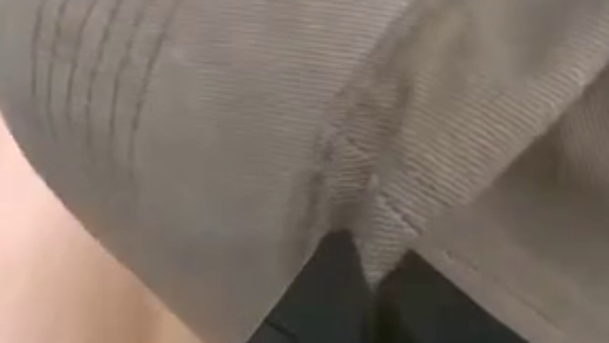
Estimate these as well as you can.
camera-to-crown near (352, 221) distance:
10.3 centimetres.
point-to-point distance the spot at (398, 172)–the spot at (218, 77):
3.5 centimetres.
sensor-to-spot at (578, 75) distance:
9.2 centimetres.
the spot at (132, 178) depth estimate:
13.1 centimetres.
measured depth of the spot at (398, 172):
9.7 centimetres.
